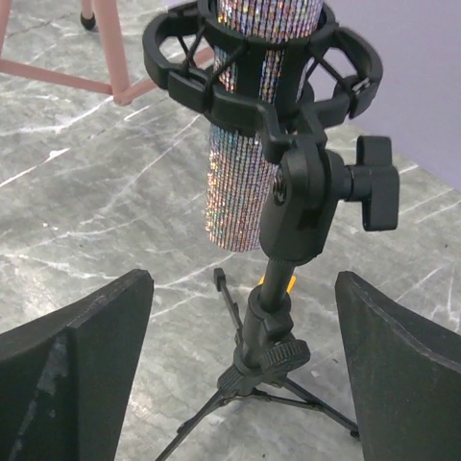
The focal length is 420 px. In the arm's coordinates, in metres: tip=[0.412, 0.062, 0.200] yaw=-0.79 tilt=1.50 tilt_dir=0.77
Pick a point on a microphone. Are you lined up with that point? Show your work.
Microphone: at (276, 21)
Where the gripper would land, going straight down: (227, 376)
Error right in the image ≈ 0.007 m
Error up in the image ≈ 0.072 m
Image right, in the arm's axes = (cos(yaw), sin(yaw)) = (cos(-0.79), sin(-0.79)) = (0.704, -0.710)
Image up, in the arm's axes = (-sin(yaw), cos(yaw)) = (0.710, 0.704)
Move = error right × image right + error up × image up = 0.007 × (0.704, -0.710) + 0.072 × (0.710, 0.704) = (0.056, 0.046) m
Goal = tip + move = (0.412, 0.062) + (0.056, 0.046) = (0.468, 0.108) m
Length of the move = √(0.056² + 0.046²) = 0.072 m
Lined up (within 0.02 m)? 0.072 ≥ 0.02, so no
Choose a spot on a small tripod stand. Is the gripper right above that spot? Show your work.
Small tripod stand: at (316, 181)
Where the gripper would land, going straight down: (227, 376)
Error right in the image ≈ 0.020 m
Error up in the image ≈ 0.011 m
Image right, in the arm's axes = (cos(yaw), sin(yaw)) = (cos(-0.79), sin(-0.79)) = (0.704, -0.710)
Image up, in the arm's axes = (-sin(yaw), cos(yaw)) = (0.710, 0.704)
Move = error right × image right + error up × image up = 0.020 × (0.704, -0.710) + 0.011 × (0.710, 0.704) = (0.022, -0.006) m
Goal = tip + move = (0.412, 0.062) + (0.022, -0.006) = (0.434, 0.056) m
Length of the move = √(0.022² + (-0.006)²) = 0.023 m
Lined up (within 0.02 m)? 0.023 ≥ 0.02, so no
